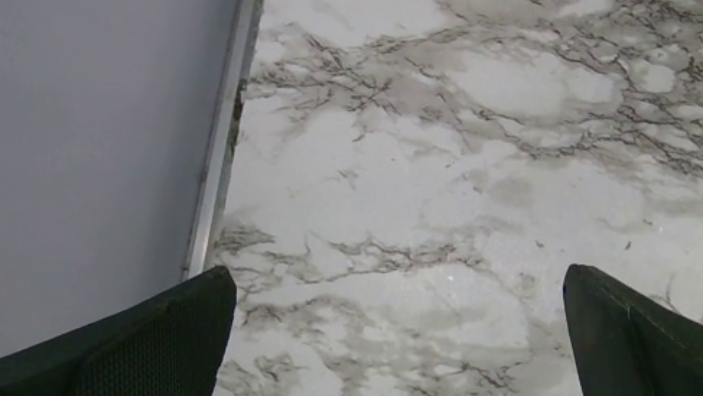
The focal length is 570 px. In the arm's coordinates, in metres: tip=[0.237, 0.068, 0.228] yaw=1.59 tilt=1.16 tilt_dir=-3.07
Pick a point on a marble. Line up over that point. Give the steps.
Marble: at (531, 67)
Where the gripper would land: (453, 332)
Error right in the picture ≈ 0.058 m
Error up in the picture ≈ 0.179 m
Picture right, in the arm's axes = (cos(yaw), sin(yaw)) = (cos(1.59), sin(1.59)) = (-0.019, 1.000)
Picture up, in the arm's axes = (-sin(yaw), cos(yaw)) = (-1.000, -0.019)
Move = error right · picture right + error up · picture up = 0.058 · (-0.019, 1.000) + 0.179 · (-1.000, -0.019) = (-0.180, 0.055) m
New position = tip + move = (0.237, 0.068) + (-0.180, 0.055) = (0.057, 0.123) m
Length of the move = √((-0.180)² + 0.055²) = 0.188 m
Lined up to begin with (within 0.02 m)? 0.188 ≥ 0.02, so no
